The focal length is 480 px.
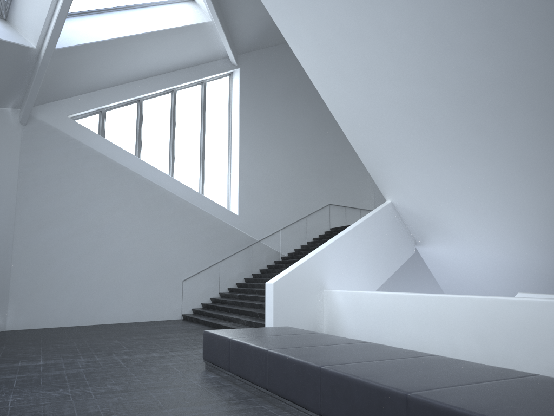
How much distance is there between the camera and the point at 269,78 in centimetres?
2001

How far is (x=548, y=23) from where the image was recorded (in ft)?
21.4

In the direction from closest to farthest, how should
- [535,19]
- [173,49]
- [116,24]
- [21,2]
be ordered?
[535,19], [21,2], [116,24], [173,49]

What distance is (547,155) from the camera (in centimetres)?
853

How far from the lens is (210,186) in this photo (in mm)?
18154

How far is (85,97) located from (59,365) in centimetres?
951

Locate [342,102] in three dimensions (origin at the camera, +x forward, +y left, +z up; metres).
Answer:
(12.13, -1.65, 2.66)

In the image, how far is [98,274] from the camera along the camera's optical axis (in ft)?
47.0

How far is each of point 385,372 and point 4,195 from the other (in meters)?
11.8

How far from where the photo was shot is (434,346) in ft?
26.9

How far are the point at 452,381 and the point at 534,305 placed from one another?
3.58 m

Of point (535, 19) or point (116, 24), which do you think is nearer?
point (535, 19)

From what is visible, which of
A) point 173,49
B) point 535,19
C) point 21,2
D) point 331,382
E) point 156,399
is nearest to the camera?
point 331,382

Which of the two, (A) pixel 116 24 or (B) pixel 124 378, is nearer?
(B) pixel 124 378

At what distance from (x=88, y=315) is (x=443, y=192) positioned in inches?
413

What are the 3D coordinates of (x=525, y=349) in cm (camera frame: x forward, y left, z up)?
(667, -346, -196)

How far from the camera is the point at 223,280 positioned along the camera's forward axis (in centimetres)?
1734

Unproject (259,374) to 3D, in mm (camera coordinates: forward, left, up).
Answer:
(5507, 196, -1910)

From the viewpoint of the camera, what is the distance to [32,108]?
44.5 ft

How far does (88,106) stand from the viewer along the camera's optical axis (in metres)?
14.7

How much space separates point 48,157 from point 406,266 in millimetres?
15233

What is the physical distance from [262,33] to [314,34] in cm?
886
